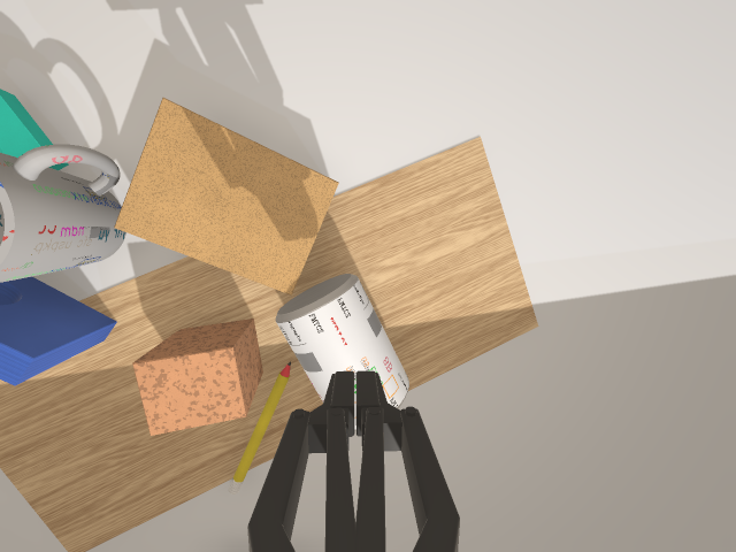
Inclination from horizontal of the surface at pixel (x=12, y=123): 1 deg
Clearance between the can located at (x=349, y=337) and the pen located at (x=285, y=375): 2.5 cm
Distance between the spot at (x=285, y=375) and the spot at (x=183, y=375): 9.3 cm
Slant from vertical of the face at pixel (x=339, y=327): 78 deg
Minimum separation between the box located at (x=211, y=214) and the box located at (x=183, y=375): 4.4 cm
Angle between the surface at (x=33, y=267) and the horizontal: 87 deg
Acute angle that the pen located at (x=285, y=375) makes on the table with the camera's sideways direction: 65 deg
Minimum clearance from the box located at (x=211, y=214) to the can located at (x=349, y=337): 0.9 cm
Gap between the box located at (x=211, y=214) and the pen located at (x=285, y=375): 7.3 cm
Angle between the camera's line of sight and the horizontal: 77 deg
